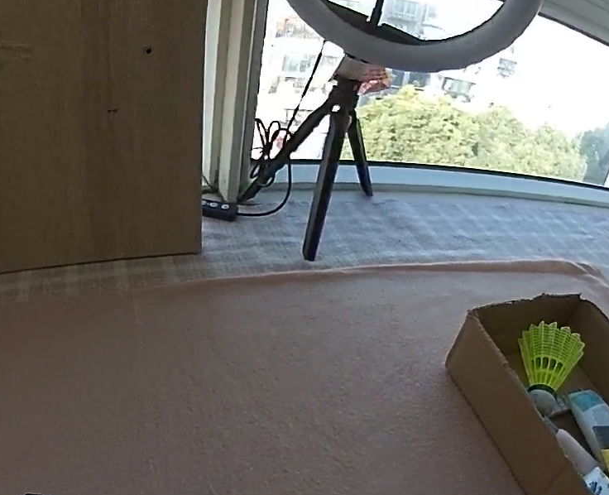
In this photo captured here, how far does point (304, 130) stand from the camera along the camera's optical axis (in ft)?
1.868

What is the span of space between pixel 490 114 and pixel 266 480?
0.667m

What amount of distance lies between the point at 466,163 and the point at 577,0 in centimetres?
33.5

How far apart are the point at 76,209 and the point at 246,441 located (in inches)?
10.92

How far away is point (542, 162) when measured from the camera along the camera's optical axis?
847mm

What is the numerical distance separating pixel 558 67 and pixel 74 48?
2.362ft

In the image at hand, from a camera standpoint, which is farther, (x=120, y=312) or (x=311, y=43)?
(x=311, y=43)

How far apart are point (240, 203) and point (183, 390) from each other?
1.000ft

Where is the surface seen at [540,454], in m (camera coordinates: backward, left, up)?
(-0.316, -0.174, -0.138)

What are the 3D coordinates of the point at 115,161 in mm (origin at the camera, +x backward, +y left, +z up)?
(-452, 173, 86)

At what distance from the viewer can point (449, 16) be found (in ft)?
2.071

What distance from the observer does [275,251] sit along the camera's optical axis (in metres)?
0.545

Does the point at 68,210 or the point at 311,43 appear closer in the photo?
the point at 68,210

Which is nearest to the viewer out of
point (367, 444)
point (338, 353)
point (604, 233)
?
point (367, 444)

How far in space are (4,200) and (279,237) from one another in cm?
29.3

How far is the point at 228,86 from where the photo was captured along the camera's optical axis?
1.800ft

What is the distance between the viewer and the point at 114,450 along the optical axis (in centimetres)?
30.9

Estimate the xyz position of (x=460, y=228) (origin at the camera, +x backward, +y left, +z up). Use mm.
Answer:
(-670, -210, 31)

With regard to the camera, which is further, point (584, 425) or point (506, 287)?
point (506, 287)

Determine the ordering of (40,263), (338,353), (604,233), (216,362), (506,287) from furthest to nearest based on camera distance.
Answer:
(604,233) > (506,287) > (40,263) > (338,353) > (216,362)

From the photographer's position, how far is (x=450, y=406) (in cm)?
39.7

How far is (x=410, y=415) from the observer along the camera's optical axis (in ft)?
1.248

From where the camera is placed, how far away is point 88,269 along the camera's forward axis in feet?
1.552
